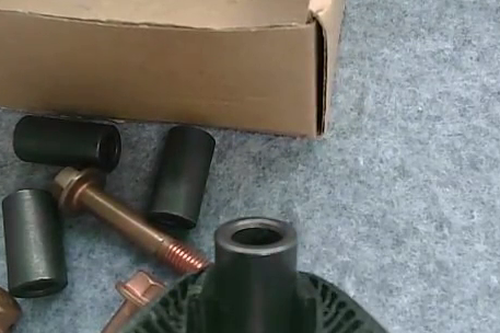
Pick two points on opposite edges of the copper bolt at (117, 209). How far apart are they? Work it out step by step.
Physical size ≈ 5.9 cm
Opposite edges: (56, 177), (204, 256)
Apparent size = sqrt((204 - 56)^2 + (256 - 177)^2) = 168 px
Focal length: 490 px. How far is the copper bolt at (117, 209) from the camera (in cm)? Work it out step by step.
Distance = focal length * physical size / apparent size = 490 * 5.9 / 168 = 17.2 cm
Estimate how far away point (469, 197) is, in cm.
18.2
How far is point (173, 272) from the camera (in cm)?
17.6
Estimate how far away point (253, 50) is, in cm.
14.2
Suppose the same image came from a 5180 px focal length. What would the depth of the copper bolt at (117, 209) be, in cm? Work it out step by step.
Distance = focal length * physical size / apparent size = 5180 * 5.9 / 168 = 181.9 cm
